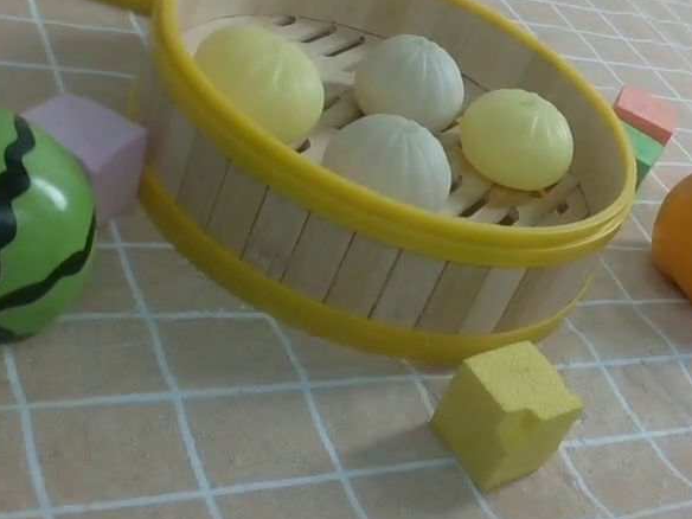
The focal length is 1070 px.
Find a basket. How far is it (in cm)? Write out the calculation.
Position in the image: (421, 284)
Edge pixels: (150, 58), (597, 258)
Apparent span = √((597 − 150)² + (258 − 58)²) = 490 px
Physical span ≈ 19.3 cm
Distance = focal length × physical span ÷ apparent span = 1070 × 19.3 ÷ 490 = 42.1 cm
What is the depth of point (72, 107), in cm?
40.4
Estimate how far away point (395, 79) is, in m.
0.490
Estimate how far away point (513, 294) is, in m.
0.418
